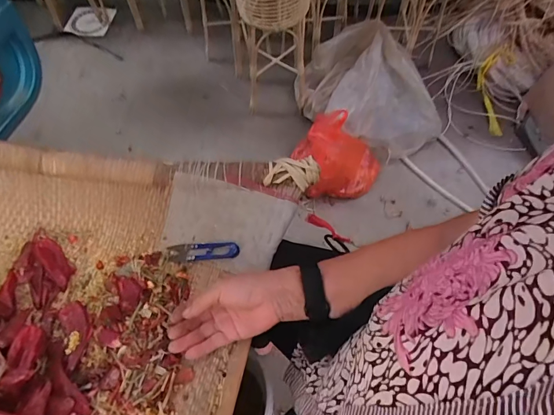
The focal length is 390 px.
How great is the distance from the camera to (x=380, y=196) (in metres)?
1.225

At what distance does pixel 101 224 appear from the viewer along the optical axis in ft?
2.024

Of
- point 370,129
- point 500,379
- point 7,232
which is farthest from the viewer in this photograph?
point 370,129

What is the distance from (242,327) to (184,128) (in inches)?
46.49

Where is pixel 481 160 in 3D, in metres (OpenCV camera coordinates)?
(0.726, -0.167, 1.387)

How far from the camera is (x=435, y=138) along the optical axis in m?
1.410

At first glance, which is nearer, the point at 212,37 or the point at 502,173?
the point at 502,173

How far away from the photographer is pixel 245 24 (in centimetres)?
119.6

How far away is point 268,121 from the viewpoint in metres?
1.471

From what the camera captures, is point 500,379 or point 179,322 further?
point 179,322

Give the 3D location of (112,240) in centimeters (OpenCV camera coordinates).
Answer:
(-25.9, 5.2, 60.9)

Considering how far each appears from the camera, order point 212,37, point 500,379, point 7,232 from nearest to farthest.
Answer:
1. point 500,379
2. point 7,232
3. point 212,37

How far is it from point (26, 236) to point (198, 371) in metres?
0.376

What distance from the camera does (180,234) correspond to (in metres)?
0.584

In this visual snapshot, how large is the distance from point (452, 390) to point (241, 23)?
1.211 metres

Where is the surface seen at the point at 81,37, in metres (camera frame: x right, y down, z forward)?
(-0.810, -0.701, 1.636)

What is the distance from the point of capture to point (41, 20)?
1.582 metres

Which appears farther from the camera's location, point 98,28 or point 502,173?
point 98,28

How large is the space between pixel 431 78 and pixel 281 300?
150.4cm

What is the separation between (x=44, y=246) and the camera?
0.591 m

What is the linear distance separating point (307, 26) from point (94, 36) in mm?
893

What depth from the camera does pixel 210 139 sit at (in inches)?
60.22

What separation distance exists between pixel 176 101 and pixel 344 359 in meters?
1.296
